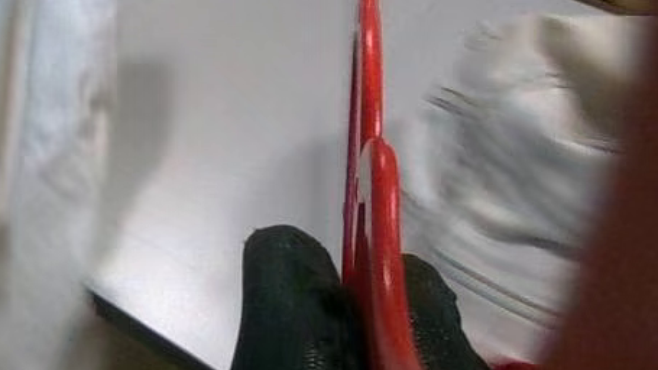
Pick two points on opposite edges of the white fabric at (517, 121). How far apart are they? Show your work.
Real span ≈ 12.7 cm
Opposite edges: (466, 297), (548, 17)
Span in pixels = √((548 - 466)² + (297 - 17)²) = 292 px
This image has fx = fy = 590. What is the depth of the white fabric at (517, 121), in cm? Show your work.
Distance from the camera = focal length · real span / span in pixels = 590 · 12.7 / 292 = 25.7 cm
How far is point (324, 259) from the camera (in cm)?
8.3
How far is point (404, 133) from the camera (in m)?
0.287
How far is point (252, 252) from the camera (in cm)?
8.7
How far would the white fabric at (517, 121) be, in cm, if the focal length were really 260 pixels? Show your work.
Distance from the camera = focal length · real span / span in pixels = 260 · 12.7 / 292 = 11.3 cm
